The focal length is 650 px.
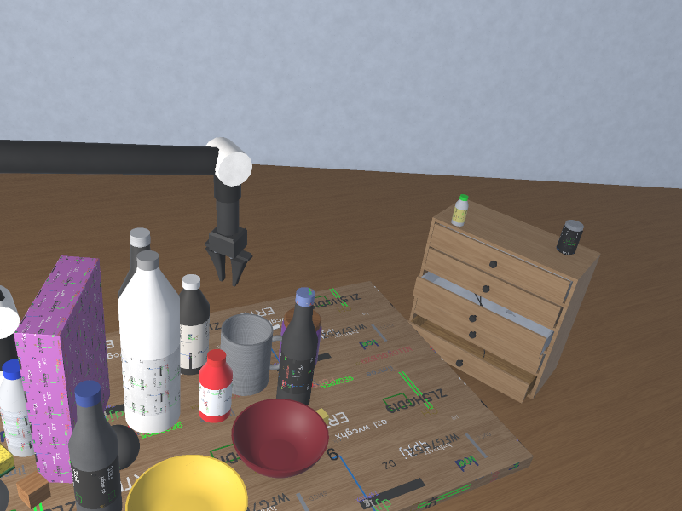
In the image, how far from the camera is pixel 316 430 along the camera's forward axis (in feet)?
3.45

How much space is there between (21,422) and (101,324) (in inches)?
6.98

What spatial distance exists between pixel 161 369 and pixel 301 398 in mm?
253

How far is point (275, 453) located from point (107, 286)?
6.301ft

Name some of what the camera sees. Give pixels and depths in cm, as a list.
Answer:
- bowl (280,437): 106.5 cm
- box (61,358): 82.3 cm
- bottle (215,387): 103.9 cm

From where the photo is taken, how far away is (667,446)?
2.34 m

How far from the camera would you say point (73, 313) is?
856 millimetres

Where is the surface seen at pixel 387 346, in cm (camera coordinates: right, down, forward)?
(9.4, 18.3, 131.1)

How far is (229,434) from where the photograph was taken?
1.06m

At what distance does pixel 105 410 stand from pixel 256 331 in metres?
0.28

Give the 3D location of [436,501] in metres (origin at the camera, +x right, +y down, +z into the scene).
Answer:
(0.150, 0.388, 1.024)

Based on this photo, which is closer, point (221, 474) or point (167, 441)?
point (221, 474)

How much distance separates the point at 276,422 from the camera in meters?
1.07

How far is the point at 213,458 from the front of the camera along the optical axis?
3.192ft

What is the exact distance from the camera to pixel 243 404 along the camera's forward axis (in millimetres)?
1123

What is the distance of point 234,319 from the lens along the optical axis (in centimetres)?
114.8

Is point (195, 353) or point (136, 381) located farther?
point (195, 353)

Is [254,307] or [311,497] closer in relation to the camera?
[311,497]
